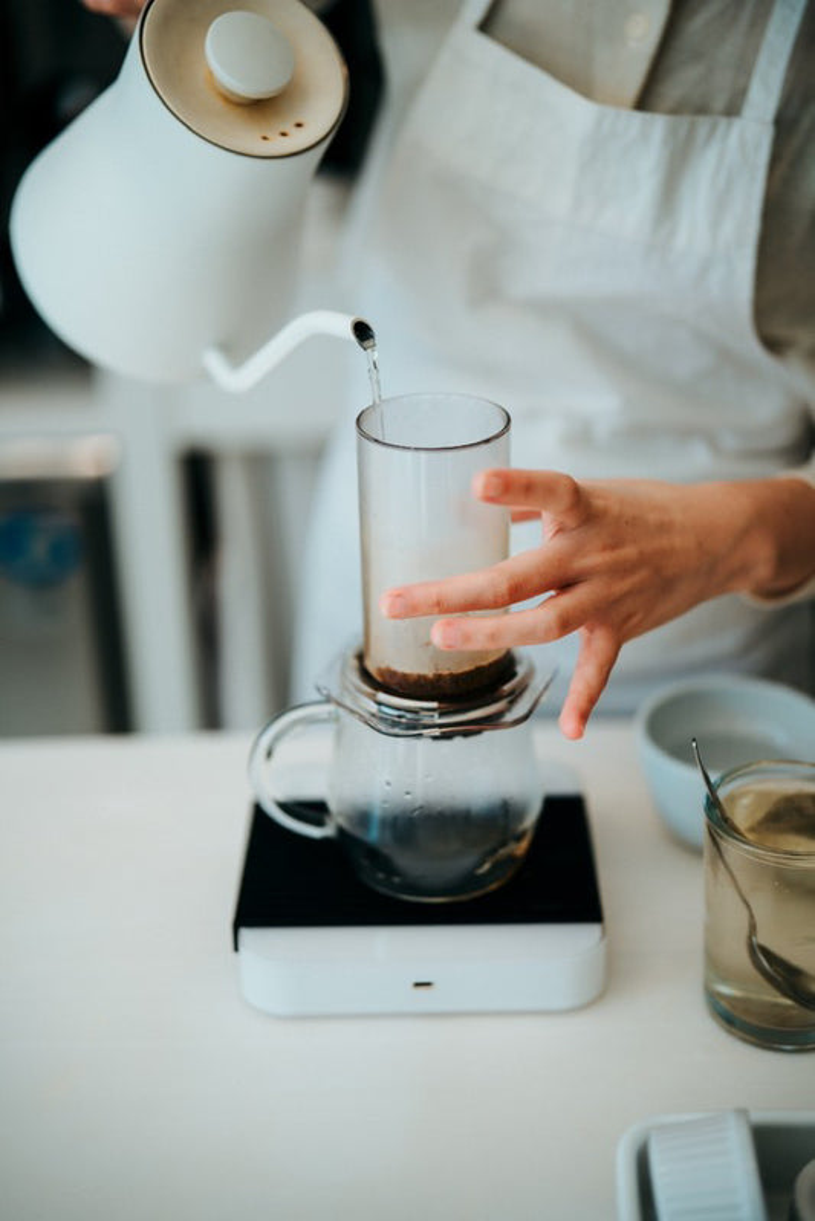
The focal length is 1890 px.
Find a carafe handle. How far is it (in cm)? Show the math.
Position in the image: (266, 755)
Edges: (286, 829), (291, 708)
Size in pixels = √((291 − 286)² + (829 − 708)²) = 121 px
Actual size ≈ 5.2 cm
Distance from the camera = focal length × actual size ÷ size in pixels = 1890 × 5.2 ÷ 121 = 81.2 cm
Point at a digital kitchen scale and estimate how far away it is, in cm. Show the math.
Position in the image: (410, 940)
Edges: (233, 934), (603, 928)
Size in pixels = √((603 − 233)² + (934 − 928)²) = 370 px
Actual size ≈ 15.6 cm
Distance from the camera = focal length × actual size ÷ size in pixels = 1890 × 15.6 ÷ 370 = 79.7 cm
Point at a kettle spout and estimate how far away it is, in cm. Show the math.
Position in the image: (285, 347)
Edges: (210, 375), (364, 320)
Size in pixels = √((364 − 210)² + (375 − 320)²) = 164 px
Actual size ≈ 6.7 cm
Distance from the camera = focal length × actual size ÷ size in pixels = 1890 × 6.7 ÷ 164 = 77.2 cm
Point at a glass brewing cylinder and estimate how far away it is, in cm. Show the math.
Position in the image: (427, 529)
Edges: (421, 697), (433, 395)
Size in pixels = √((433 − 421)² + (697 − 395)²) = 302 px
Actual size ≈ 12.1 cm
Distance from the camera = focal length × actual size ÷ size in pixels = 1890 × 12.1 ÷ 302 = 75.7 cm
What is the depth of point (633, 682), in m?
1.04
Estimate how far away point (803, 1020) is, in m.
0.77
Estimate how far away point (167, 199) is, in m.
0.77
